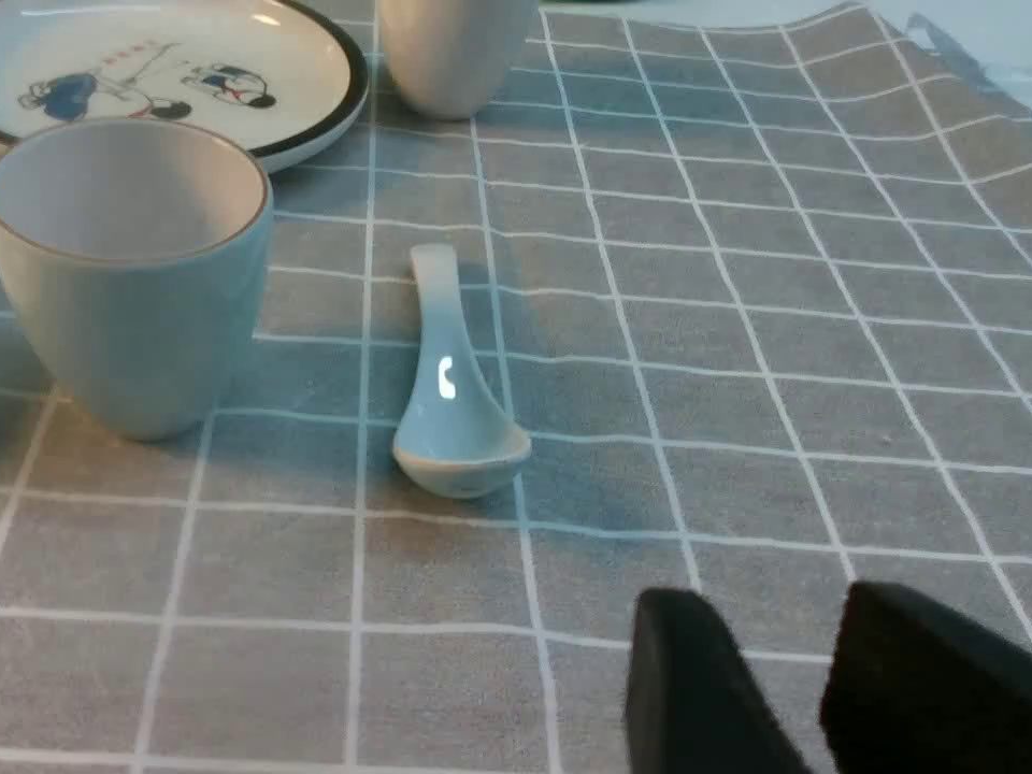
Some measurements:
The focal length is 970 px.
Which one is more distant from the lens: the spoon or the cup?
Options: the cup | the spoon
the spoon

distance the cup near (126, 268) and the spoon near (449, 397)
Options: 42.3 cm | 11.7 cm | 80.4 cm | 22.3 cm
11.7 cm

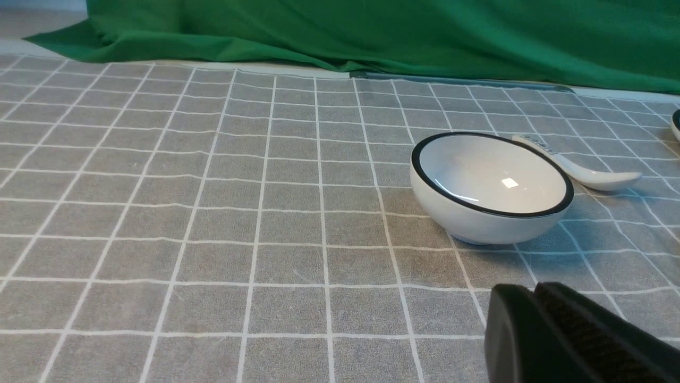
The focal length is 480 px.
Which one is more distant from the lens: the black-rimmed white bowl or the small printed-handle spoon?
Options: the black-rimmed white bowl | the small printed-handle spoon
the small printed-handle spoon

distance the black-rimmed white bowl near (492, 186) and the small printed-handle spoon near (584, 172)
Options: 34.9 cm | 7.3 cm | 12.3 cm | 20.7 cm
12.3 cm

